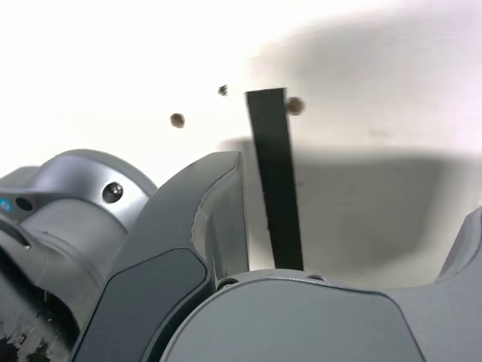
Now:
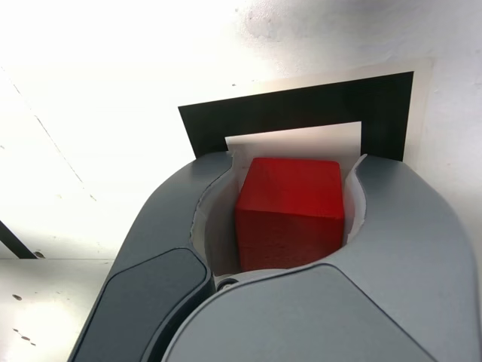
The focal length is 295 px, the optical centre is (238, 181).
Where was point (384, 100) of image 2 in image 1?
out of view
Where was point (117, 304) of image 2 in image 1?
on the gripper
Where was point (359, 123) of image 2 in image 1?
out of view
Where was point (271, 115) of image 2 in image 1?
out of view
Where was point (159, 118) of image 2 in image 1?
out of view
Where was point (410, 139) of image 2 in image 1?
out of view
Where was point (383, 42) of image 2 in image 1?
out of view
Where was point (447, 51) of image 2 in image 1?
out of view
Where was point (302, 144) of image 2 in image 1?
out of view
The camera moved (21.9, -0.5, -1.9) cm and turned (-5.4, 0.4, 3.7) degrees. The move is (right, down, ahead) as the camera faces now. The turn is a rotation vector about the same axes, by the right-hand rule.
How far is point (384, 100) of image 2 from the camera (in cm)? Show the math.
Same point in image 1: out of view, so can't triangulate
Depth ≈ 11.8 cm
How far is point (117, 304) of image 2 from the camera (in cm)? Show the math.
Same point in image 1: it moves with the camera, so can't triangulate
Depth ≈ 6.5 cm
